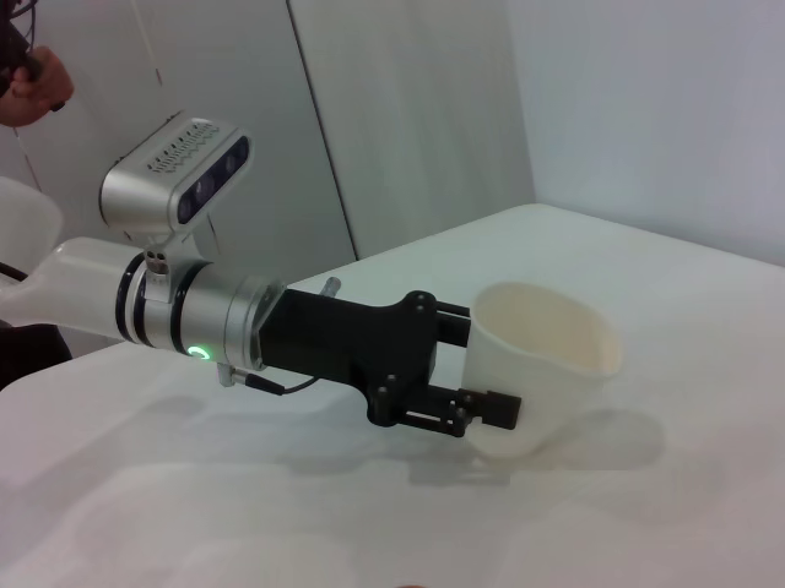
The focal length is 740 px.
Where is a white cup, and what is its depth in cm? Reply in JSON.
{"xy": [510, 358], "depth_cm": 38.7}
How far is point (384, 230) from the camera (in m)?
1.696
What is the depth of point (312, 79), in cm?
171.8
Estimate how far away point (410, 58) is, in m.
1.324
